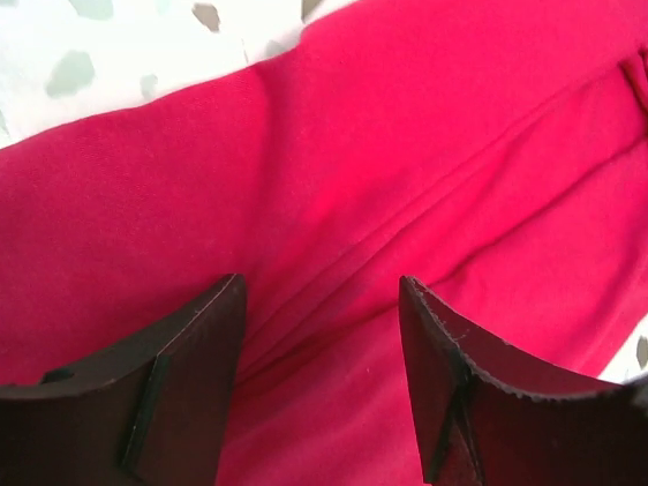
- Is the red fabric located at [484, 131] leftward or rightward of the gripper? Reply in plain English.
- The lateral correction needed for the red fabric located at [484, 131] is to the right.
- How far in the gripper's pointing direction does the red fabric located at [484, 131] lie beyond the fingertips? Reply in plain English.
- The along-axis distance from the fingertips to the red fabric located at [484, 131] works out to 8.1 centimetres.
